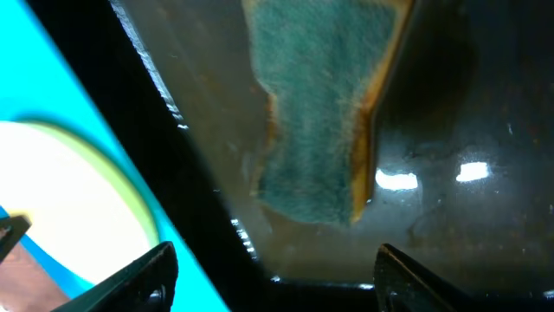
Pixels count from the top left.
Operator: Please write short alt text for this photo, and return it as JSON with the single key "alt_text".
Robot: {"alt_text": "A green and yellowish-orange sponge on a shiny dark surface, with a round white object on bright blue to the left and black gripper tips at the bottom edge."}
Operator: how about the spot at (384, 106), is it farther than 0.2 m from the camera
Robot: No.
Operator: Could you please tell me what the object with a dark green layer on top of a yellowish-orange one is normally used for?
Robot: It looks like a scouring sponge, which is normally used for scrubbing and cleaning dishes or surfaces.
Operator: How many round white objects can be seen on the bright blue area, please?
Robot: There is one round white object on the bright blue area.
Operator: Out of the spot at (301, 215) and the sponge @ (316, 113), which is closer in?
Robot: In this photo, of the spot at (301, 215) and the sponge @ (316, 113), the one closer to the camera is the sponge @ (316, 113).
